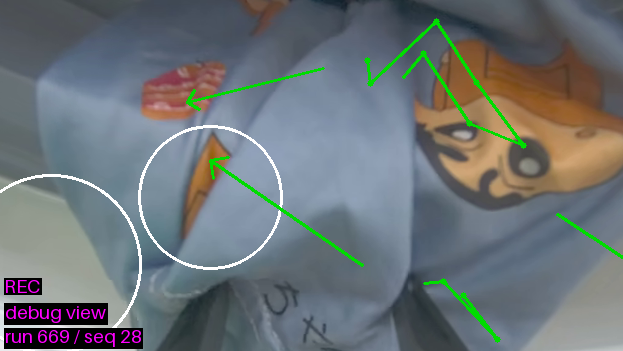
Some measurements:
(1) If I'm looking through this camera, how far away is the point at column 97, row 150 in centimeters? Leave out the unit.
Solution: 8.3
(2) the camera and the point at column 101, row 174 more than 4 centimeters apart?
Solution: yes
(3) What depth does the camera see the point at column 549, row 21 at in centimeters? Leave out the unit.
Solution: 9.5
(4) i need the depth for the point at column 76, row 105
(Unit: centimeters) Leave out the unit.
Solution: 7.9
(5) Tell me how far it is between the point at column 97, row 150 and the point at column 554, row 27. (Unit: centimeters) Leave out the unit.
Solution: 10.2
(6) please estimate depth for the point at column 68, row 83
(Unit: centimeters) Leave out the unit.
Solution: 7.9
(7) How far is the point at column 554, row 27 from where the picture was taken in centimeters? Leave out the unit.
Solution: 9.5
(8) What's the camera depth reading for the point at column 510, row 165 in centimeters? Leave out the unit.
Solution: 8.7
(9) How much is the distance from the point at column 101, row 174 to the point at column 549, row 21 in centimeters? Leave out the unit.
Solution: 10.3
